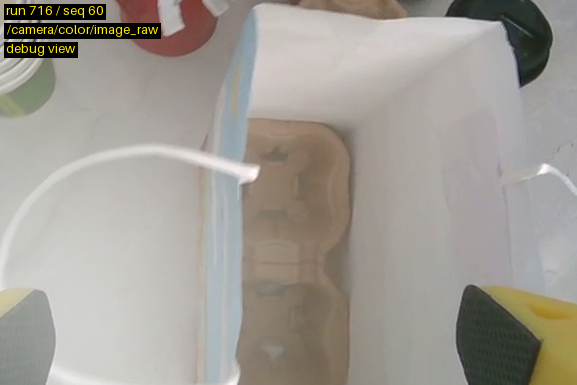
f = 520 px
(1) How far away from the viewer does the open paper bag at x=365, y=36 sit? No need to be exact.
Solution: 232 mm
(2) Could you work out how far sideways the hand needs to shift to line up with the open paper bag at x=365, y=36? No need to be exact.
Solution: right by 50 mm
